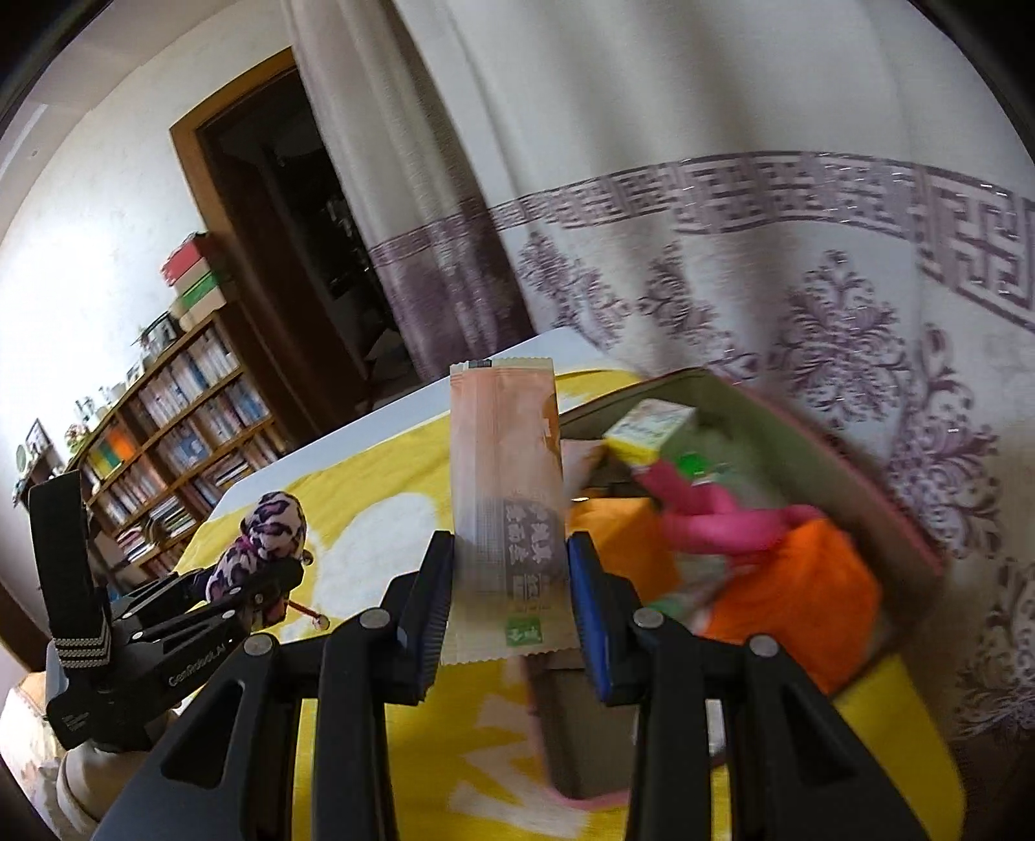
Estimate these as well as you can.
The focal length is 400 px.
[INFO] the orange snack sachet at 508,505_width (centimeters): 3.5
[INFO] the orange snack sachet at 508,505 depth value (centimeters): 11.9
